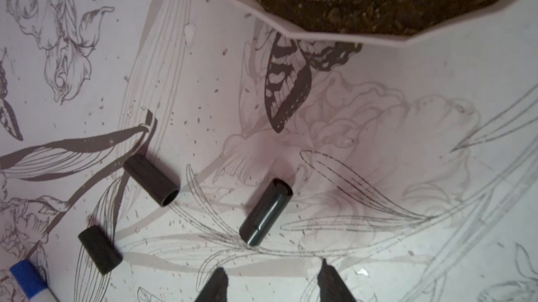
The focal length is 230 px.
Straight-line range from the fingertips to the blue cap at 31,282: 270 millimeters.
